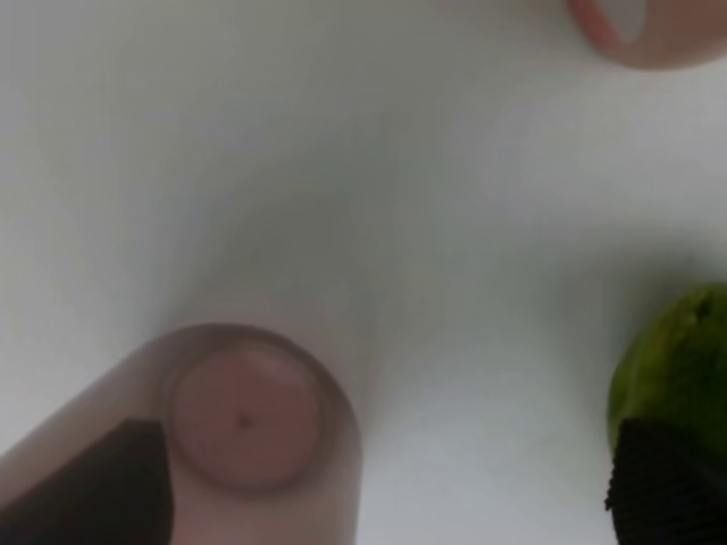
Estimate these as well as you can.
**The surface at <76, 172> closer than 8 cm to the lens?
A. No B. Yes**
A. No

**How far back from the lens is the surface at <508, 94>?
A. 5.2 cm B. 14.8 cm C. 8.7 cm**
B. 14.8 cm

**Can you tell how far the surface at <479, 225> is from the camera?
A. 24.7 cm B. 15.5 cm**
B. 15.5 cm

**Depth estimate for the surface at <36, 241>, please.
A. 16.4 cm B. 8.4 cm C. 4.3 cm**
A. 16.4 cm

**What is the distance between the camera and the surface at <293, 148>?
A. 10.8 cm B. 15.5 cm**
B. 15.5 cm

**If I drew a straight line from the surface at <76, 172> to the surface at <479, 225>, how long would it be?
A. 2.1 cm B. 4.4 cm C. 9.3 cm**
C. 9.3 cm

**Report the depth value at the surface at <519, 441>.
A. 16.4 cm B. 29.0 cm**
A. 16.4 cm

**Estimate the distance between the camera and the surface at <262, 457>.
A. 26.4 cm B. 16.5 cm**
B. 16.5 cm

